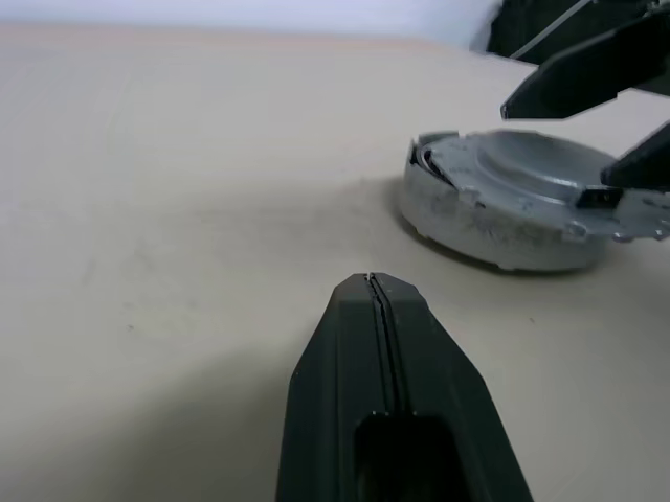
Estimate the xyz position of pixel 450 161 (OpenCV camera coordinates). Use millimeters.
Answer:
(49, -39, 174)

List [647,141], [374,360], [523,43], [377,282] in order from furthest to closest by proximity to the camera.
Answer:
[523,43] > [647,141] > [377,282] > [374,360]

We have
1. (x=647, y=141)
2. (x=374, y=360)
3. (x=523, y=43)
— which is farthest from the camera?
(x=523, y=43)

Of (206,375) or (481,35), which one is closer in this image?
(206,375)

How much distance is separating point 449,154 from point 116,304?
14.1cm

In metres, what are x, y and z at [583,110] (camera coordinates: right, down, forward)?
(0.113, -0.065, 0.186)

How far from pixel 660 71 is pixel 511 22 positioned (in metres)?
0.834

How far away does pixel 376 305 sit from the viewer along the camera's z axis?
7.4 cm

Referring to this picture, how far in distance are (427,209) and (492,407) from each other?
0.379 ft

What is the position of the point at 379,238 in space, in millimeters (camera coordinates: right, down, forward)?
(19, -6, 174)

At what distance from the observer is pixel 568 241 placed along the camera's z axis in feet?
0.489

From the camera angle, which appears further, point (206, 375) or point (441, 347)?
point (206, 375)

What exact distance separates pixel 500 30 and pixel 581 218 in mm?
910

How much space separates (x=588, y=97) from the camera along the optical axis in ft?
0.600

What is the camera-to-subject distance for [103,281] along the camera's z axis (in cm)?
13.2

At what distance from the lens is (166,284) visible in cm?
13.3

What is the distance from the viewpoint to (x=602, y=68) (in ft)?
0.598

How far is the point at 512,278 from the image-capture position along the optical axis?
6.34 inches

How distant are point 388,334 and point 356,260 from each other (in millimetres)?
90

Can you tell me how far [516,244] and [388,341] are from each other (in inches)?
4.25

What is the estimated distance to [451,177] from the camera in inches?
6.45

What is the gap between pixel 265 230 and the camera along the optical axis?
0.168 meters

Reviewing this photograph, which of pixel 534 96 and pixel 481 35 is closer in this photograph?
pixel 534 96
